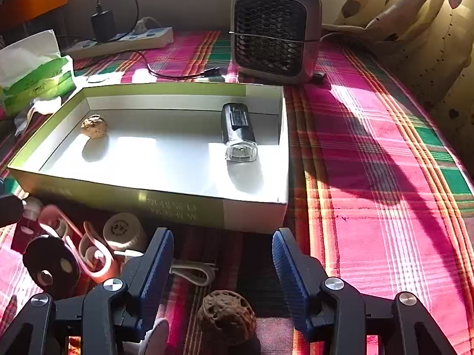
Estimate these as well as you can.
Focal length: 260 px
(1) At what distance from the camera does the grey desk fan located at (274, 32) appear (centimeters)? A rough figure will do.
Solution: 27 centimeters
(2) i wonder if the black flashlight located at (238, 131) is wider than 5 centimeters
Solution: No
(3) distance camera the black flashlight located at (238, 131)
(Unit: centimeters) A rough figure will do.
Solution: 22 centimeters
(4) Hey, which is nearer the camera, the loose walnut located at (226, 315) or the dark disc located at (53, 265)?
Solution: The loose walnut
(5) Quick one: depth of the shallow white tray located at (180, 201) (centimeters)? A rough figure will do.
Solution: 16 centimeters
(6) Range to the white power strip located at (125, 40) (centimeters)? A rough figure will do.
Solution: 46 centimeters
